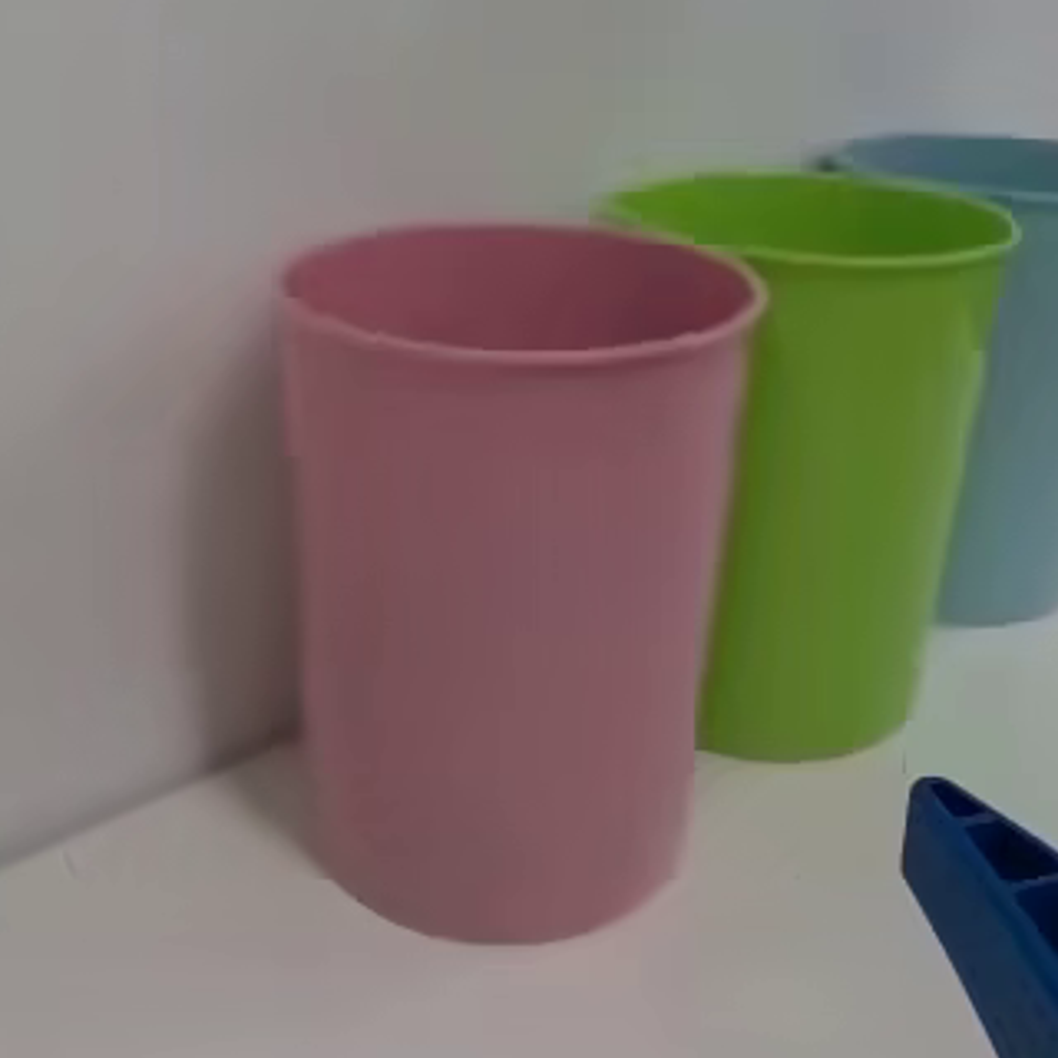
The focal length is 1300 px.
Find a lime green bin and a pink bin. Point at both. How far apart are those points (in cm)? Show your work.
Lime green bin: pixel (867, 365), depth ≈ 48.9 cm
Pink bin: pixel (510, 510), depth ≈ 39.2 cm
Offset in the image plane ≈ 15.0 cm
Depth offset = 48.9 − 39.2 = 9.7 cm
Total distance = √(offset in the image plane² + depth offset²) = √(15.0² + 9.7²) = 17.9 cm
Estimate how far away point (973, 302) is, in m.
0.498
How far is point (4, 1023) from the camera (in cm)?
42.9
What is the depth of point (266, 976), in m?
0.449
